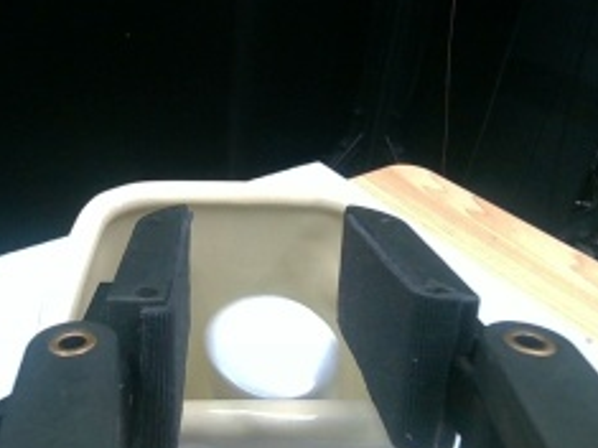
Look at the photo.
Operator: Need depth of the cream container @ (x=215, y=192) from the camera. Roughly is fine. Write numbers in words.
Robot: Six inches
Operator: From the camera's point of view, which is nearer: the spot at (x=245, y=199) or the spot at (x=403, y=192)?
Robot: The spot at (x=245, y=199)
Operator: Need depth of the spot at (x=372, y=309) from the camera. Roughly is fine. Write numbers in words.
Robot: Four inches
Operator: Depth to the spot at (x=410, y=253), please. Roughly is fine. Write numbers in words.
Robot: Four inches
